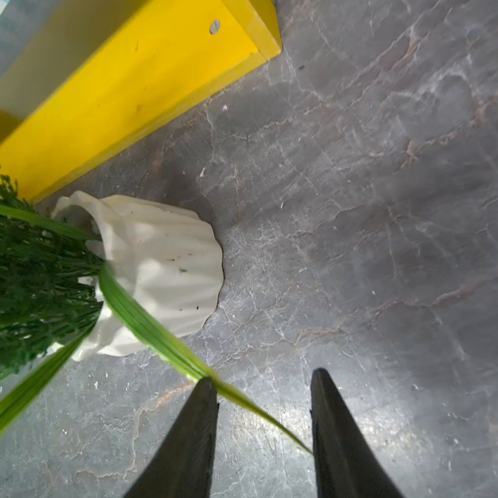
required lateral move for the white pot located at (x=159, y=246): left
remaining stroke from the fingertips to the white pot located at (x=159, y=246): 3 inches
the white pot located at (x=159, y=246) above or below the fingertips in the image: above
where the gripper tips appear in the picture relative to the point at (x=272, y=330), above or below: below
